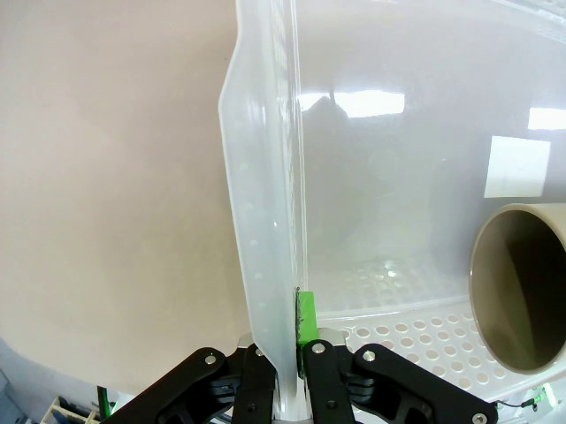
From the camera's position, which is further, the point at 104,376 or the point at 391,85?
the point at 104,376

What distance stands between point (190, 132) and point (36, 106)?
0.128 meters

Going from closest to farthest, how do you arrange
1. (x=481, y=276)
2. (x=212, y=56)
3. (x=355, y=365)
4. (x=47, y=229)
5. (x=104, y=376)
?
(x=355, y=365)
(x=212, y=56)
(x=481, y=276)
(x=47, y=229)
(x=104, y=376)

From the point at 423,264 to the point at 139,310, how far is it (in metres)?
0.221

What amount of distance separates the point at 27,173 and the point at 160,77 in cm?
14.3

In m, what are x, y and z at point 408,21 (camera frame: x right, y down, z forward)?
(0.067, -0.104, 0.140)

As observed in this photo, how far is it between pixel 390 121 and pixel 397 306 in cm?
13.1

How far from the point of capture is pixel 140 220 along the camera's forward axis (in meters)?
0.201

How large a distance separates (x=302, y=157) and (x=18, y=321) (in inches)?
15.32

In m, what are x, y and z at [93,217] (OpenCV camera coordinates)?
(-0.137, 0.001, 0.204)

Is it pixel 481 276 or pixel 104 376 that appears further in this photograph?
pixel 104 376

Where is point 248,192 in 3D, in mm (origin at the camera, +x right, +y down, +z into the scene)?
(-8, -6, 76)

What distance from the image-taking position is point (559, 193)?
175mm

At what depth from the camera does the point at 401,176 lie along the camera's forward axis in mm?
179

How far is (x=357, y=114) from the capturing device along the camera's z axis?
165mm

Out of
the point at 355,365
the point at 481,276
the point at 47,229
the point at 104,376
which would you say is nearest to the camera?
the point at 355,365

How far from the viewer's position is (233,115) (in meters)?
0.069

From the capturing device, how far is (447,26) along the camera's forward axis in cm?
13.8

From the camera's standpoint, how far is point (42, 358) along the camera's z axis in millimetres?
306

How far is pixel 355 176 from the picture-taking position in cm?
18.0

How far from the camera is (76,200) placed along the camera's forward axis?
0.200 m

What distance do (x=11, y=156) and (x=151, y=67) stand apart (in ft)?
0.506

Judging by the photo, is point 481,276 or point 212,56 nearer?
point 212,56
